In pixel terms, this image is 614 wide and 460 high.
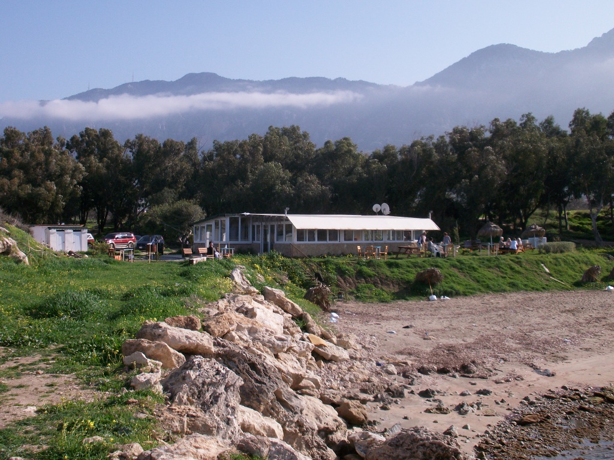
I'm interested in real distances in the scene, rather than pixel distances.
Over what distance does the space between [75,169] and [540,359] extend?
45.5 meters

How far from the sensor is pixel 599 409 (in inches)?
435

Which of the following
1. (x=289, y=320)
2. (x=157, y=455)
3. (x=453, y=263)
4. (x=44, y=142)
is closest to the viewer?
(x=157, y=455)

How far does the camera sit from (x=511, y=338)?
17.3 meters

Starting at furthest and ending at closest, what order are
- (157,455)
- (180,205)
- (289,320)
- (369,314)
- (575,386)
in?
1. (180,205)
2. (369,314)
3. (289,320)
4. (575,386)
5. (157,455)

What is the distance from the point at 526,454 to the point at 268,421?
4.63 m

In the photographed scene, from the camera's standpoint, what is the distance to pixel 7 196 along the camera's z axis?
1693 inches

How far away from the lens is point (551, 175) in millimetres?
49281

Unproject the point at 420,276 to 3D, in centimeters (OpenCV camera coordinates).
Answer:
(585, 239, 2619)

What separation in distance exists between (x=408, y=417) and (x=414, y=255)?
876 inches

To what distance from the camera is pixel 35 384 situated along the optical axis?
7148 mm

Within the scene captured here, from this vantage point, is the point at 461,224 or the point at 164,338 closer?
the point at 164,338

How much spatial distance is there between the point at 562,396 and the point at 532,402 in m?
0.98

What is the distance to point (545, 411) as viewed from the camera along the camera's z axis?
35.1 feet

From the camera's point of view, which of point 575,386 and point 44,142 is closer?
point 575,386

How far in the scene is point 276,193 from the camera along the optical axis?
47.4 meters

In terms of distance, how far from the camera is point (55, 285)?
14.2 m

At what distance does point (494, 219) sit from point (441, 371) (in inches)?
1575

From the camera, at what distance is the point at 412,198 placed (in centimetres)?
4981

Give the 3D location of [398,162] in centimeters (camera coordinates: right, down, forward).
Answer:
(901, -665, 5012)

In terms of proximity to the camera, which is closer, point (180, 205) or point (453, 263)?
point (453, 263)

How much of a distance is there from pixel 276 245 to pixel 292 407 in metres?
23.5

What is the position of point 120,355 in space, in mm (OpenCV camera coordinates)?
(-3044, 2054, 8312)
